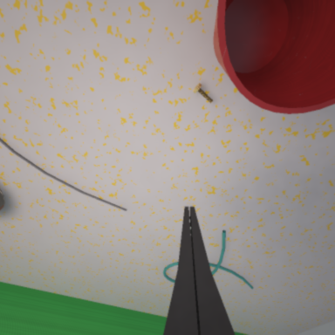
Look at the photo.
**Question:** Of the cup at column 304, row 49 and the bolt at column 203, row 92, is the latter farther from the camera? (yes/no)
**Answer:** yes

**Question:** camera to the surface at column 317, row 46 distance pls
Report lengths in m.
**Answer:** approx. 0.105 m

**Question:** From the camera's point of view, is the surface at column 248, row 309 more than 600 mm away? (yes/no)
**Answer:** no

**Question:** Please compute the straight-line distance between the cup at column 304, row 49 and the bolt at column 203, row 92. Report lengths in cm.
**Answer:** approx. 7.8 cm

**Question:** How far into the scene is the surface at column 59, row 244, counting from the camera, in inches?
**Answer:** approx. 12.3 in

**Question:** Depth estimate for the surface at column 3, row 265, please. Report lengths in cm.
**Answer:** approx. 36.5 cm

